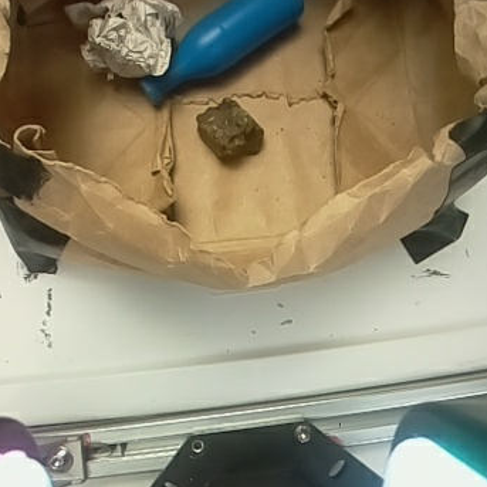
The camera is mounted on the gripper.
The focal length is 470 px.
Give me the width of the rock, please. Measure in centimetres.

Around 4.0 centimetres.

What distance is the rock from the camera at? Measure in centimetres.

Around 27.7 centimetres.

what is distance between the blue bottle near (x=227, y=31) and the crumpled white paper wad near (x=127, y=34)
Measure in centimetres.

Around 6.2 centimetres.

